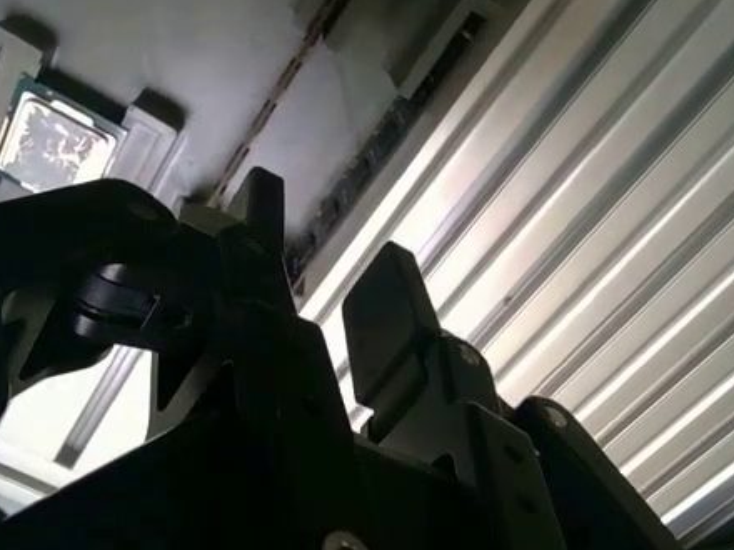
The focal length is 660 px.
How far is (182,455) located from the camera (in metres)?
0.074

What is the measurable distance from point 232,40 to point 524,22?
93 millimetres

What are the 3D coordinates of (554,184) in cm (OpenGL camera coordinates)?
(6.6, 3.3, -24.3)

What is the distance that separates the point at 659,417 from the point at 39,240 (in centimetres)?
28.1

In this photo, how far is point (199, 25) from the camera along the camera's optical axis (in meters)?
0.200

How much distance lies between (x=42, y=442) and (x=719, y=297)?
0.295 metres

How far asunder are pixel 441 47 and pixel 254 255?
107mm

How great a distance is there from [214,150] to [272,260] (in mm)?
117

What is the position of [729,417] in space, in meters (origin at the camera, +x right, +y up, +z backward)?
(0.156, -0.062, -0.303)

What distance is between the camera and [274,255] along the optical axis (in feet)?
0.381

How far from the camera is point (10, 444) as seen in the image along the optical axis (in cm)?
29.1

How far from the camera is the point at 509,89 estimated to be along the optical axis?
224mm

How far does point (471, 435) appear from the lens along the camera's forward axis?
0.312 ft

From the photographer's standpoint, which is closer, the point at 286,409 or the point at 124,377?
the point at 286,409

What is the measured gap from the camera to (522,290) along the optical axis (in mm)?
264

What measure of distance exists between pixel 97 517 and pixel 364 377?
79 millimetres

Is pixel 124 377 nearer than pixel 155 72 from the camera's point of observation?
No

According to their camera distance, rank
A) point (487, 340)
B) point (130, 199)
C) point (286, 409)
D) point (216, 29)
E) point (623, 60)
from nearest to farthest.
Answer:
1. point (286, 409)
2. point (130, 199)
3. point (216, 29)
4. point (623, 60)
5. point (487, 340)

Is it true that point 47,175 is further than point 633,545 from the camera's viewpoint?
Yes

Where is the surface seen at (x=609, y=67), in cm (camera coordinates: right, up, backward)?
(7.9, 6.8, -22.3)

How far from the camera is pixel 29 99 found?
19.7cm

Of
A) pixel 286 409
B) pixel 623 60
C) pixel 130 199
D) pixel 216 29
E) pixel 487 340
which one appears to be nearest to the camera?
pixel 286 409

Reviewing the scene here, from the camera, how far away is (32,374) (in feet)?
0.284
